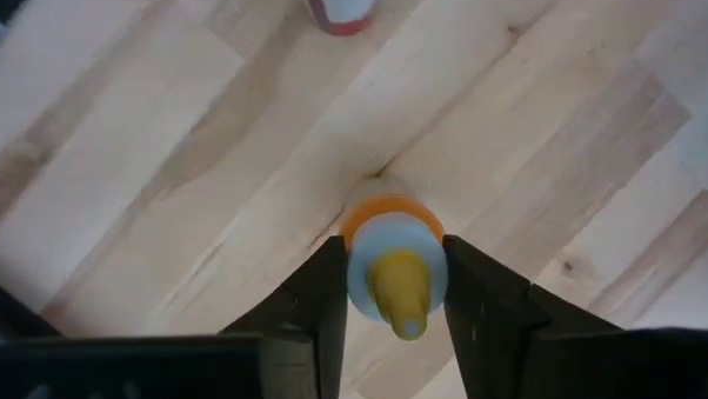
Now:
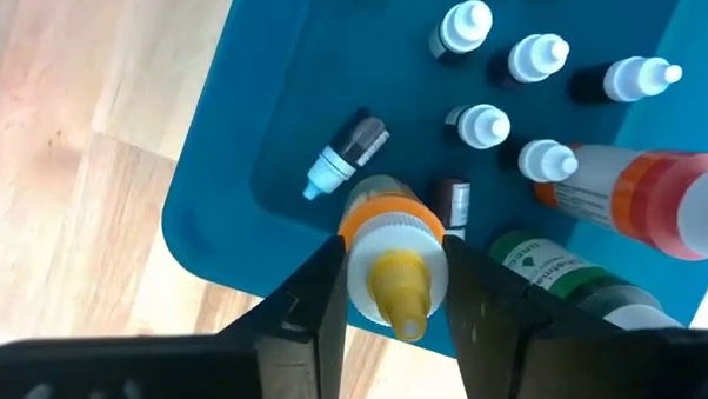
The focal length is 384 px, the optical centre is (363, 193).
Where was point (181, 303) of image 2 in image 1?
[620, 246]
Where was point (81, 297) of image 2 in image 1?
[534, 204]
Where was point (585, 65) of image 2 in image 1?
out of view
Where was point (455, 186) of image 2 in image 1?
out of view
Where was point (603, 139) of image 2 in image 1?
out of view
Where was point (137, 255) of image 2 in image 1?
[606, 186]
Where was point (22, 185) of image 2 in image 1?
[544, 78]
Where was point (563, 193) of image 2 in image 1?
out of view
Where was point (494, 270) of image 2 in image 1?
on the gripper
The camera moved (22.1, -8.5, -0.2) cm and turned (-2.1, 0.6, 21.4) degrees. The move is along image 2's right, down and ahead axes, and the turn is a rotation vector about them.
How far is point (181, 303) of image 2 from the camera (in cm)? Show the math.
Same point in image 1: (620, 246)
Lens distortion: small
Without the rotation = (620, 246) rotated by (2.1, -0.6, -21.4) degrees = (613, 136)
Disparity in x = 613 − 181 = 432 px
Pixels from centre = 613 − 363 = 250 px
Depth = (focal length × move right − pixels from centre × move ahead) / disparity = (384 × 22.1 − 250 × (-0.2)) / 432 = (8486.4 − (-50)) / 432 = 8536.4 / 432 = 19.8 cm
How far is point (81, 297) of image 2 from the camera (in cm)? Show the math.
Same point in image 1: (534, 204)
Lens distortion: small
Without the rotation = (534, 204) rotated by (2.1, -0.6, -21.4) degrees = (519, 128)
Disparity in x = 519 − 81 = 438 px
Pixels from centre = 519 − 363 = 156 px
Depth = (focal length × move right − pixels from centre × move ahead) / disparity = (384 × 22.1 − 156 × (-0.2)) / 438 = (8486.4 − (-31.2)) / 438 = 8517.6 / 438 = 19.4 cm
